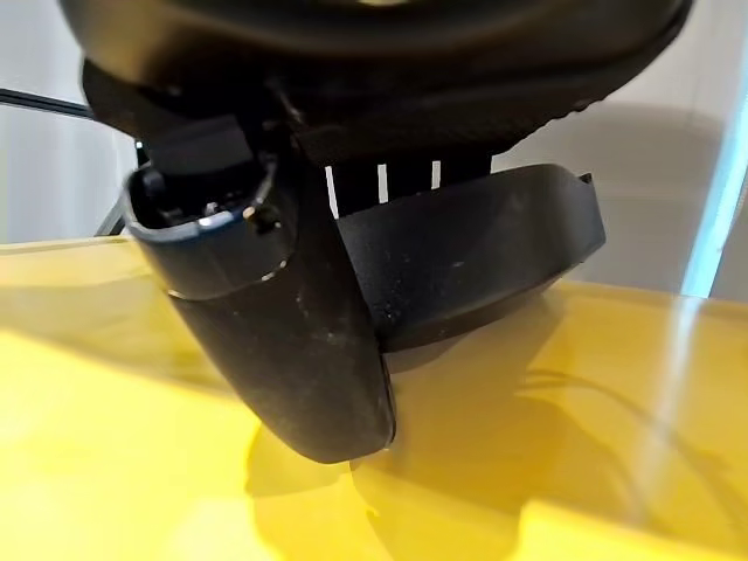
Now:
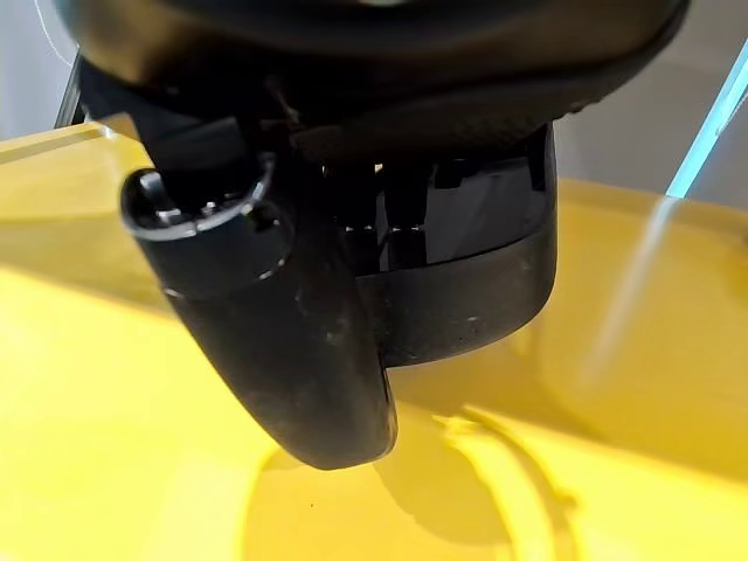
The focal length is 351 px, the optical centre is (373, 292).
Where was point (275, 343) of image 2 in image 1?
on the gripper
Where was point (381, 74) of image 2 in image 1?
on the gripper
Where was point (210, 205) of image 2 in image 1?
on the gripper
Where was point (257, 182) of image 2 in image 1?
on the gripper
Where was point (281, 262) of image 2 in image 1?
on the gripper
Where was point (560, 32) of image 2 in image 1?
on the gripper
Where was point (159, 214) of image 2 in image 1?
on the gripper
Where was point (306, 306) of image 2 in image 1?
on the gripper
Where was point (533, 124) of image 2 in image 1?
on the gripper
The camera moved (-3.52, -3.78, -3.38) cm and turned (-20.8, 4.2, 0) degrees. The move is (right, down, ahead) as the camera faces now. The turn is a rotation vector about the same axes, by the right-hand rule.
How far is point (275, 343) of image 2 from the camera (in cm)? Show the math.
Same point in image 1: it moves with the camera, so can't triangulate
Estimated depth ≈ 6.1 cm
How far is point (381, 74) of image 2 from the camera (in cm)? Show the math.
Same point in image 1: it moves with the camera, so can't triangulate
Estimated depth ≈ 4.9 cm
